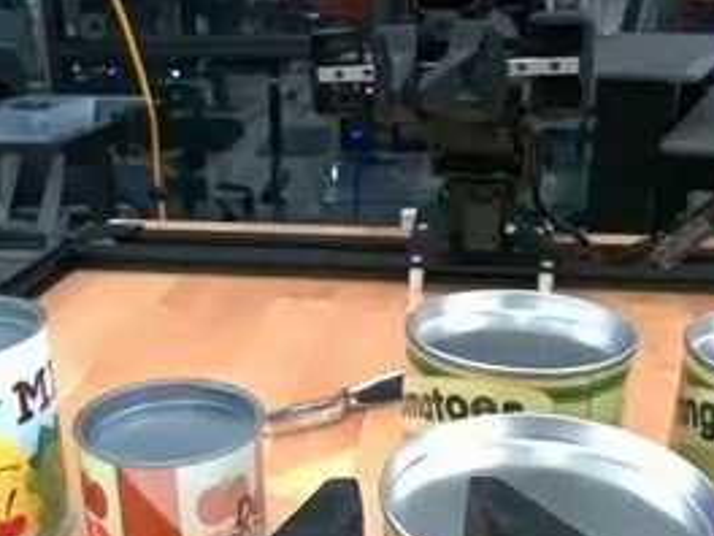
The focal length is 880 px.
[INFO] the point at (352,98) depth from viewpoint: 63cm
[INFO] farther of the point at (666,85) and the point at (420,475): The point at (666,85)
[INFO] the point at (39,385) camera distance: 30cm
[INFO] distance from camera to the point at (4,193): 337cm
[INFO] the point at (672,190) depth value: 113cm
